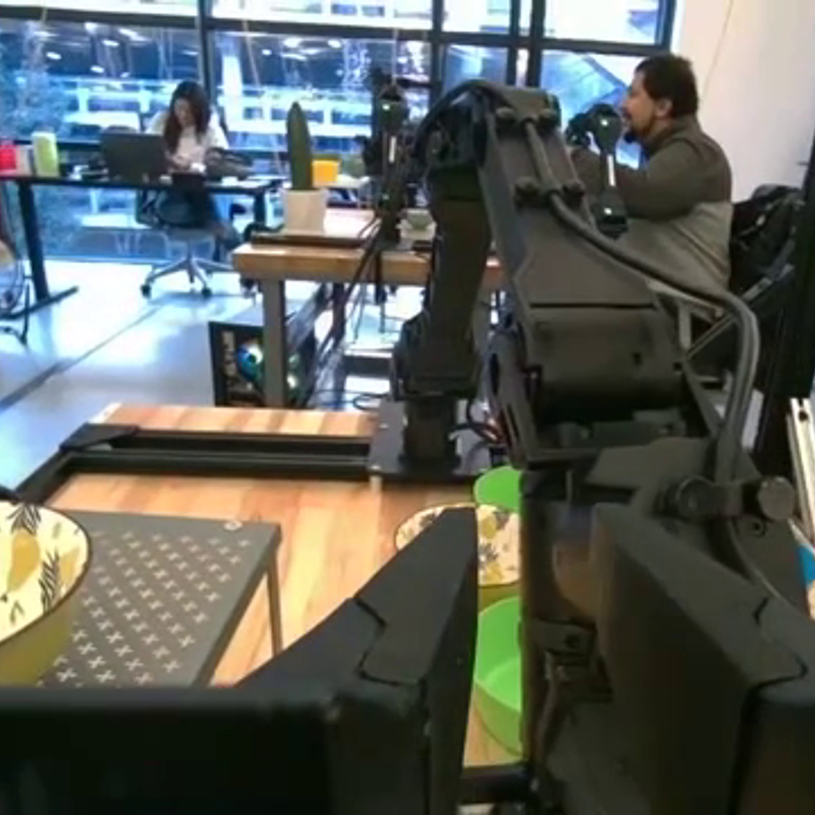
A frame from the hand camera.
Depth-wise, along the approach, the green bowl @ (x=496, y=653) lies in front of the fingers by 32.2 cm.
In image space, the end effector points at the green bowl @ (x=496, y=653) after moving down.
